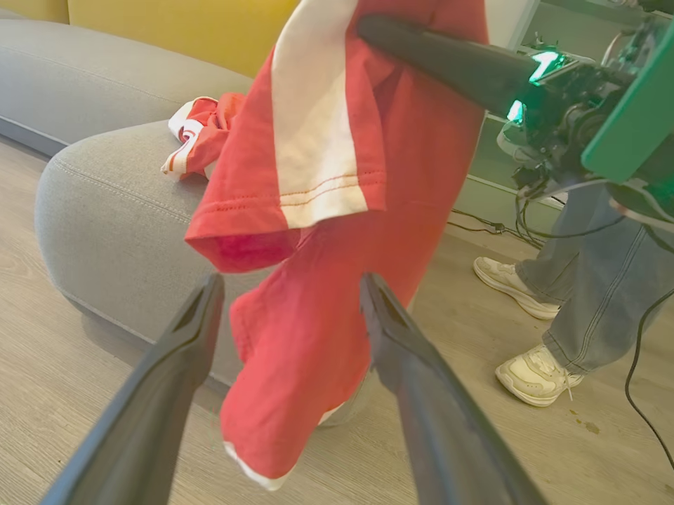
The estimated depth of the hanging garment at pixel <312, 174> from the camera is 6.9 inches.
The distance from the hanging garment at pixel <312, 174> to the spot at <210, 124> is 11.3 inches.
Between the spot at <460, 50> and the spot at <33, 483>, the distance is 26.2 inches.
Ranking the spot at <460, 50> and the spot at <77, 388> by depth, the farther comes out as the spot at <77, 388>.
